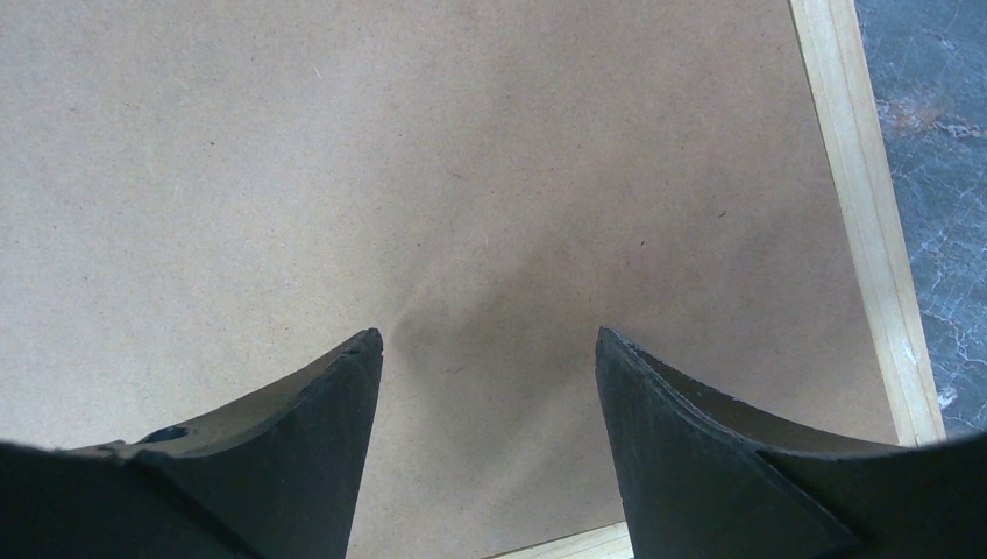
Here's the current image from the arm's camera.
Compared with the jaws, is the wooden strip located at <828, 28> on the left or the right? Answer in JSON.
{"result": "right"}
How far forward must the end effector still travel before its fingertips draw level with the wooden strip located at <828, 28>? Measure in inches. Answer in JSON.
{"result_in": 2.5}
